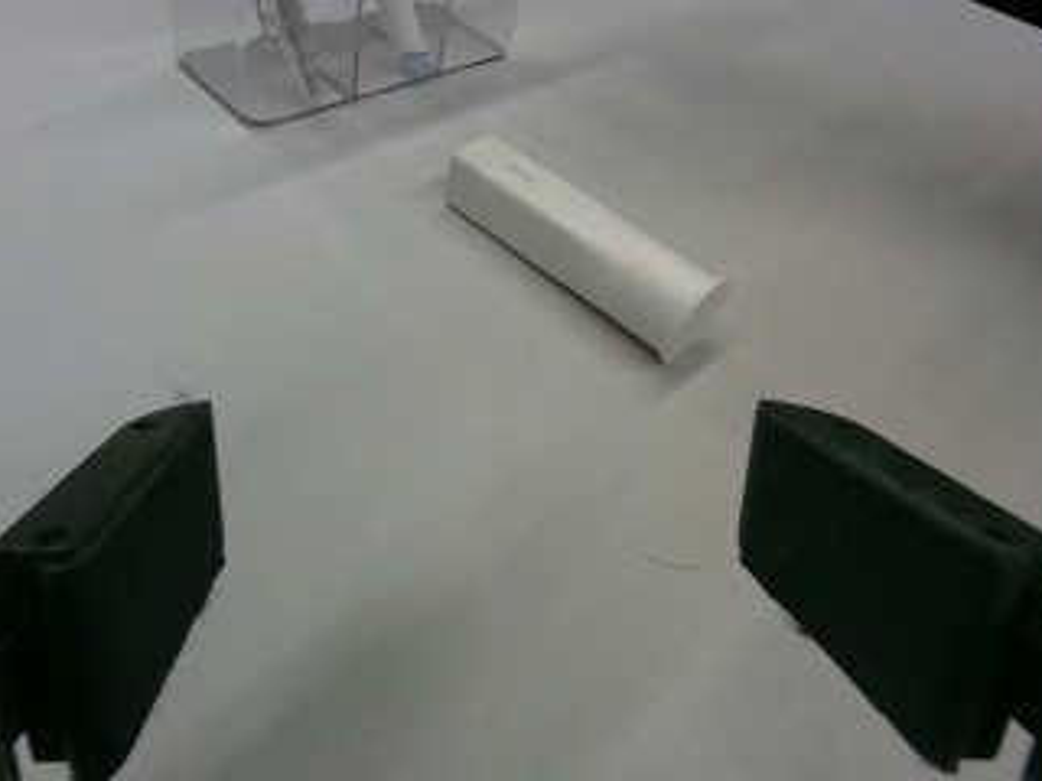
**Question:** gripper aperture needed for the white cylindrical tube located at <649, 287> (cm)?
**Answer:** ~2.4 centimetres

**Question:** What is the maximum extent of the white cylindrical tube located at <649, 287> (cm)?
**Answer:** ~8.9 centimetres

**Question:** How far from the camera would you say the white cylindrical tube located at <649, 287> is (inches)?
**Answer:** ~7.3 inches

